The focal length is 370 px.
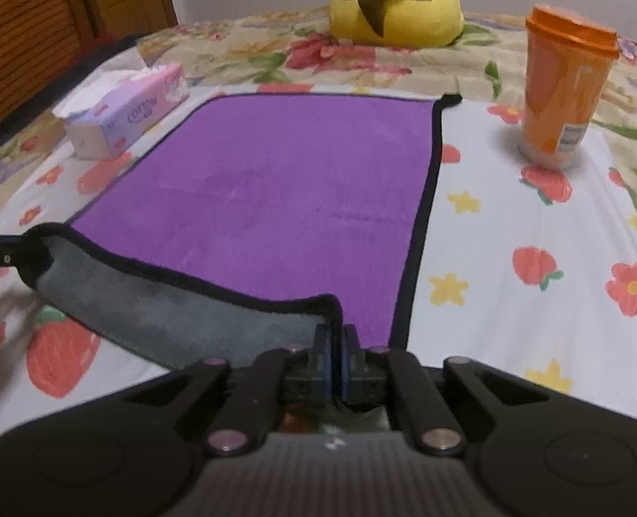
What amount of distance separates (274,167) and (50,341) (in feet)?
0.761

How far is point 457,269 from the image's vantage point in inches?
8.48

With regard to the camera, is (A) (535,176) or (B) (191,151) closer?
(A) (535,176)

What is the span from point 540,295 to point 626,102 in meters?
0.482

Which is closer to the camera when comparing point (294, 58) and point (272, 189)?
point (272, 189)

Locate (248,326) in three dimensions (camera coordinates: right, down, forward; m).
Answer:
(-0.036, 0.035, 0.183)

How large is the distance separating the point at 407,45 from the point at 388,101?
25.3 cm

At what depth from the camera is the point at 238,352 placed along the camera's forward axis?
0.567ft

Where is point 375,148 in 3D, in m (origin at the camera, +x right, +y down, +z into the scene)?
(0.048, -0.095, 0.302)

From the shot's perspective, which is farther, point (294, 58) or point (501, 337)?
point (294, 58)

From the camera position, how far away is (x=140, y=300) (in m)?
0.202

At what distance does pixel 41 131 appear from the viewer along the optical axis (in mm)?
512

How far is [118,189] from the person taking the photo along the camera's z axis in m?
0.318

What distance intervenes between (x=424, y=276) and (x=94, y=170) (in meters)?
0.380

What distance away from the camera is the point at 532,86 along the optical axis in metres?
0.239

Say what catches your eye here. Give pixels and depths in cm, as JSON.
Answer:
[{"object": "orange cup", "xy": [563, 87], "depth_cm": 20.9}]

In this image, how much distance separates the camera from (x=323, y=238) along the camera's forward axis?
0.242m

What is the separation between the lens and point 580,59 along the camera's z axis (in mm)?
182
